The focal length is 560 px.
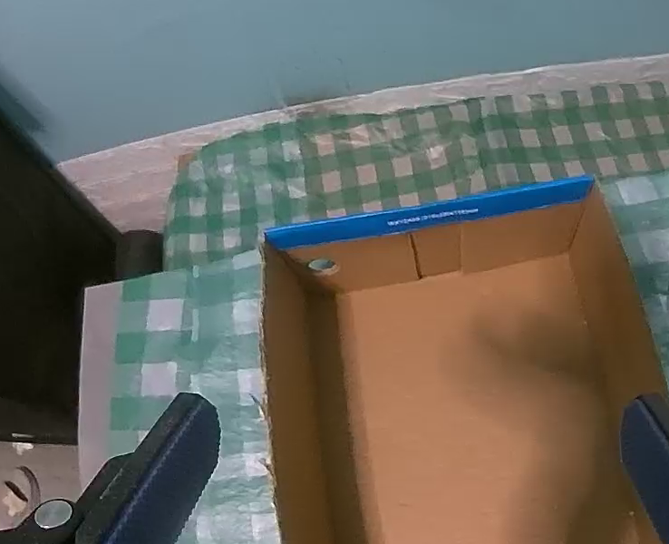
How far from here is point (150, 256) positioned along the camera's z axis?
117.6 cm

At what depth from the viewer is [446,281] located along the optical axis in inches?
17.55

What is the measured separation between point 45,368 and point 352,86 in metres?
0.739

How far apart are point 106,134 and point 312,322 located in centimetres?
71.8

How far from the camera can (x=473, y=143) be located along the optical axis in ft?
2.861

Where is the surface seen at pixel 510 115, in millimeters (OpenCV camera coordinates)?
(296, -266, 883)

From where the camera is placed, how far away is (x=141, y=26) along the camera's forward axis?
749 millimetres

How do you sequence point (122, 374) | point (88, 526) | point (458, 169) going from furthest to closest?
point (458, 169) → point (122, 374) → point (88, 526)

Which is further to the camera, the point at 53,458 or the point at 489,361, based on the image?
the point at 53,458

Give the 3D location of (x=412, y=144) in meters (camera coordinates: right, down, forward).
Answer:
(0.130, -0.214, 0.910)

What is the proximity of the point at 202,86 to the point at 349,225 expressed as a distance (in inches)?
25.07

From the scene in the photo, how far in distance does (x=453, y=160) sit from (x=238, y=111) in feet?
1.269

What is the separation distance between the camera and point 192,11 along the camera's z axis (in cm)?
73.5

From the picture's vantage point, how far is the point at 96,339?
493 mm

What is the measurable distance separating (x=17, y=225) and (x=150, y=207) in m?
0.344

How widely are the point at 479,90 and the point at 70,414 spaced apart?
959 millimetres

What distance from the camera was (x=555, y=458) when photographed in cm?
36.9

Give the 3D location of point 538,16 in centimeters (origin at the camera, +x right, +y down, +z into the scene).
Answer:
(31.3, -40.4, 76.7)

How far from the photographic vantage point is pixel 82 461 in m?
0.443

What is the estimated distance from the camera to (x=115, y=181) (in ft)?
3.577

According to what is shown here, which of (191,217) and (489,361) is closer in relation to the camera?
(489,361)

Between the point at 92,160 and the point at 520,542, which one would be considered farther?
the point at 92,160

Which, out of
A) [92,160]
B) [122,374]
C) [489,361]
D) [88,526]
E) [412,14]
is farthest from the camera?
[92,160]
